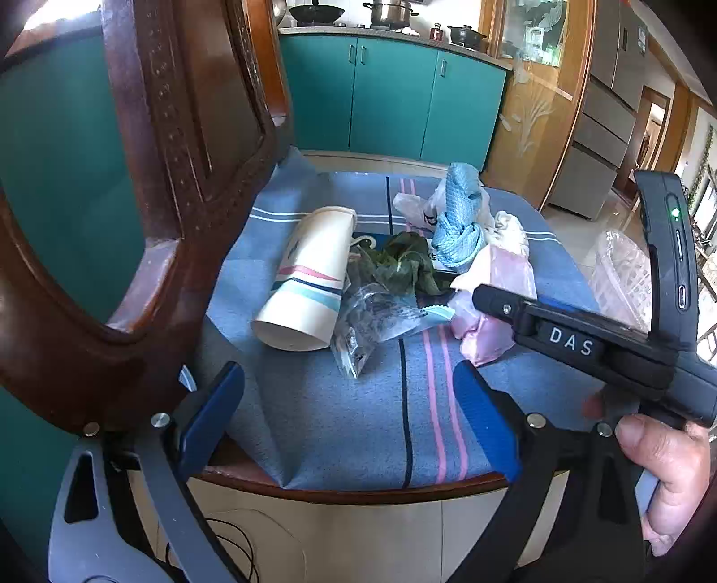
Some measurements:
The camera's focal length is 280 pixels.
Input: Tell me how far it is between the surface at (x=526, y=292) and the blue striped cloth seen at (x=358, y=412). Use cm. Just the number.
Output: 14.5
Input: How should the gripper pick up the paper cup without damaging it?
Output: Close the jaws gently around its sides so that the thin paper isn't crushed.
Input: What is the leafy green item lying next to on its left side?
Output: It is lying next to a white paper cup with pink and blue stripes.
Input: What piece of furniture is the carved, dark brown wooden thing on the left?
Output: Chair
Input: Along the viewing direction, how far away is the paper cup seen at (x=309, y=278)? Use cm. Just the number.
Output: 15.9
